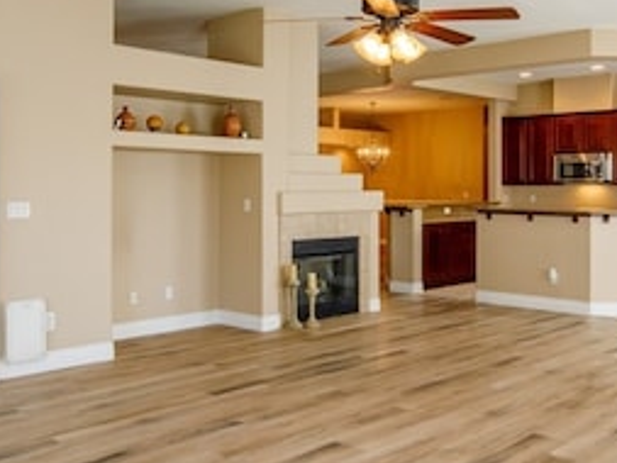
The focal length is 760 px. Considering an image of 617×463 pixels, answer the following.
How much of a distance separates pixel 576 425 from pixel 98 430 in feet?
8.88

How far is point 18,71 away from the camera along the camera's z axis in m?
5.48

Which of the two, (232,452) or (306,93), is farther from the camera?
(306,93)

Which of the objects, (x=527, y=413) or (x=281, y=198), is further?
(x=281, y=198)

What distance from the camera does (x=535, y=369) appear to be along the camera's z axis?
5.71 meters

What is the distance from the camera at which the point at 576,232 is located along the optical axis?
8057 millimetres

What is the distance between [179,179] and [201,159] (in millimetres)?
348

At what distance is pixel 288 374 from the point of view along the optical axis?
18.5ft

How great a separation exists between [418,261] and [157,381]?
514 cm

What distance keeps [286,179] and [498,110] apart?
552 centimetres

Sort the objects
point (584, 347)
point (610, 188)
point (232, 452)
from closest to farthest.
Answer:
point (232, 452) < point (584, 347) < point (610, 188)

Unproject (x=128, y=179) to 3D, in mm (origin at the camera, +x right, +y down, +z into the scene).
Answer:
(-1629, -487, 7013)

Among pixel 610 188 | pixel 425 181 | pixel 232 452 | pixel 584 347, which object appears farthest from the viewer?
pixel 425 181

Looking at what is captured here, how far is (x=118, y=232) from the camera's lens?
22.8 ft

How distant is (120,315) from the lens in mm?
7027

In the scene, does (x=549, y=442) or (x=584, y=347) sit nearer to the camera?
(x=549, y=442)

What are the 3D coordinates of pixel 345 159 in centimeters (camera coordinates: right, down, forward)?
(65, -126, 1318)

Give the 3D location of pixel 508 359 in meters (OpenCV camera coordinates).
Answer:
(1.59, 1.00, 6.03)

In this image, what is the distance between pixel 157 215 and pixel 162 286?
0.67m

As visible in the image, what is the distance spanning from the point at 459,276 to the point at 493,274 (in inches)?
69.1

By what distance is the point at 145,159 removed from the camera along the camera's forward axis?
7.14 metres

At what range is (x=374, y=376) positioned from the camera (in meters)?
5.54

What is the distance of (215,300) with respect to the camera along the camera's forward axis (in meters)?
7.75
